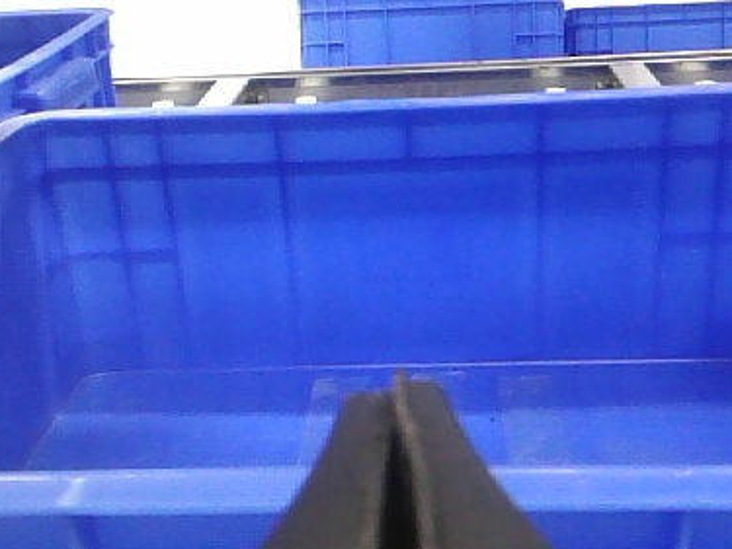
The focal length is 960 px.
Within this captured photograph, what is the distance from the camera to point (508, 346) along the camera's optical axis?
55.3 centimetres

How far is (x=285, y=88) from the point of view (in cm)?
117.7

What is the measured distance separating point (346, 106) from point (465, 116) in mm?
63

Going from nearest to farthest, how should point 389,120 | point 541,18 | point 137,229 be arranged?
point 389,120 < point 137,229 < point 541,18

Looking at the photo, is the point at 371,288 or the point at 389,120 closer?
the point at 389,120

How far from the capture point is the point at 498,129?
1.633ft

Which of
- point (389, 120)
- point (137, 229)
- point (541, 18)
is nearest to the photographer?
point (389, 120)

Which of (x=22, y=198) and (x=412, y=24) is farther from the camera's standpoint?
(x=412, y=24)

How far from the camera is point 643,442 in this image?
492mm

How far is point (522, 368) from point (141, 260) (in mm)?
224

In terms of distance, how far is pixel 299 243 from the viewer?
532 mm

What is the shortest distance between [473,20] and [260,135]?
1079mm

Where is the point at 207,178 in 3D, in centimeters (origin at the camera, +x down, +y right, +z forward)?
(-5.2, -8.6, 51.9)

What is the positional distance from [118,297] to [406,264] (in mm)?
167

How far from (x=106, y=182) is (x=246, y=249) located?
0.084 metres

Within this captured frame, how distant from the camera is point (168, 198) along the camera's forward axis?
1.724 feet

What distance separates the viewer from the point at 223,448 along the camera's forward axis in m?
0.511

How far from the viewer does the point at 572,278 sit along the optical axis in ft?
1.745

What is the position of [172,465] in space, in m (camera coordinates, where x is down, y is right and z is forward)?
(0.096, -0.098, 0.500)

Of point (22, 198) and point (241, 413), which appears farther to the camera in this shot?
point (241, 413)

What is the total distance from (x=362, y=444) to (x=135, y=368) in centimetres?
49.4

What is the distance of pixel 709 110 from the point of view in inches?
19.24

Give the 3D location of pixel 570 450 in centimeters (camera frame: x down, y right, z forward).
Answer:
(8.8, 10.3, 49.2)
